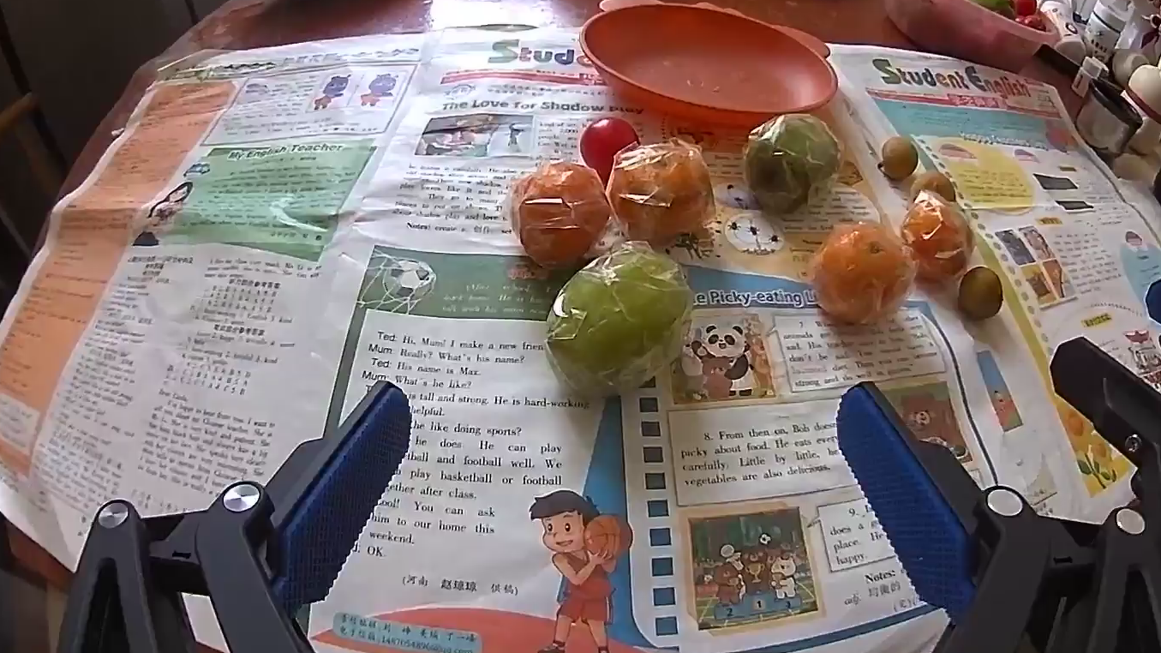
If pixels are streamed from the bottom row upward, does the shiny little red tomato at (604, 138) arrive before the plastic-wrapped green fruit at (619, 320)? No
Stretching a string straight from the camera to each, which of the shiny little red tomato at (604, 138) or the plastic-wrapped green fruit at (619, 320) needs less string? The plastic-wrapped green fruit
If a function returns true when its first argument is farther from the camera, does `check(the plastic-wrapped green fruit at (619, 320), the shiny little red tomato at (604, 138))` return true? No
